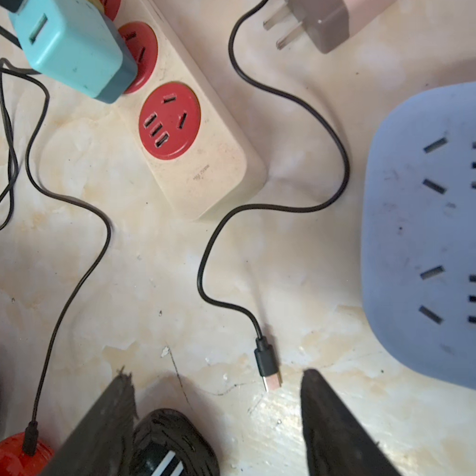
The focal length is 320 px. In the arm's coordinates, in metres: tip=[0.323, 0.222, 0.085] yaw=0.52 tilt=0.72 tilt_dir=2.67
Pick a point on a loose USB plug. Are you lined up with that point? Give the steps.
Loose USB plug: at (264, 359)
Where the gripper would land, going straight down: (280, 335)
Offset right in the image ≈ -0.007 m
Offset up in the image ≈ -0.010 m
Image right, in the arm's axes = (cos(yaw), sin(yaw)) = (cos(0.52), sin(0.52)) = (0.868, 0.497)
Image up, in the arm's axes = (-sin(yaw), cos(yaw)) = (-0.497, 0.868)
Move = offset right * image right + offset up * image up = -0.007 * (0.868, 0.497) + (-0.010) * (-0.497, 0.868) = (-0.001, -0.012) m
New position = tip + move = (0.323, 0.222) + (-0.001, -0.012) = (0.322, 0.210) m
Length of the move = sqrt((-0.001)^2 + (-0.012)^2) = 0.012 m
Lined up (within 0.02 m)? 0.012 < 0.02, so yes
